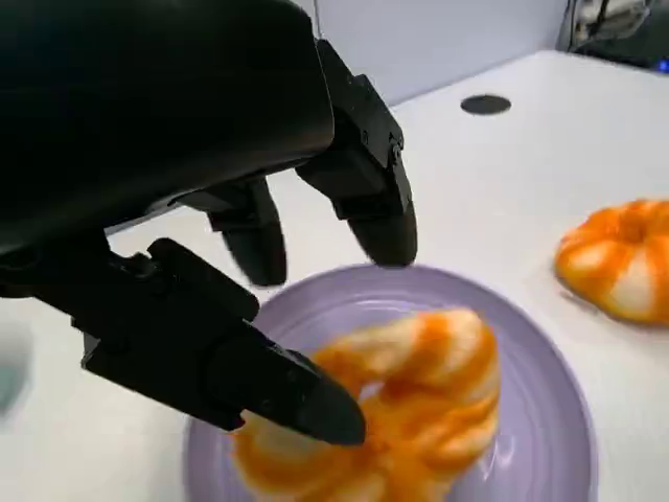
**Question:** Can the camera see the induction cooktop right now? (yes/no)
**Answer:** no

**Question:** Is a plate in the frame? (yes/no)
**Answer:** yes

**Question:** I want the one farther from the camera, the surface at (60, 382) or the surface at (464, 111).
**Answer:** the surface at (464, 111)

